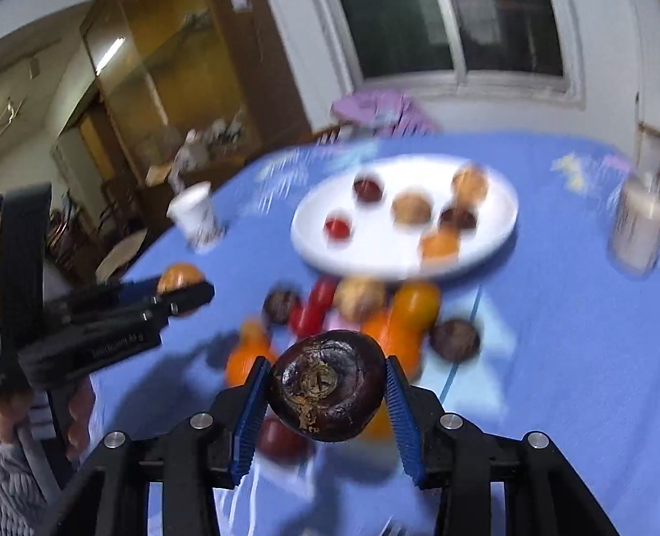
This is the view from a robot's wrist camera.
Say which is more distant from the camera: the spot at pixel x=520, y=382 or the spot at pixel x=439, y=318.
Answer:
spot at pixel x=439, y=318
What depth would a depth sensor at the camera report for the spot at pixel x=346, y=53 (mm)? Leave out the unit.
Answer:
1293
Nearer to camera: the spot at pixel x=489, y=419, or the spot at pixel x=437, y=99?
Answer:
spot at pixel x=489, y=419
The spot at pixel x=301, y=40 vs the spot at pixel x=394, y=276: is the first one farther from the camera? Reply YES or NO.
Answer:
YES
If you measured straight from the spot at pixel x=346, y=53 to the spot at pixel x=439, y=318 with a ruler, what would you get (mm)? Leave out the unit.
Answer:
1570
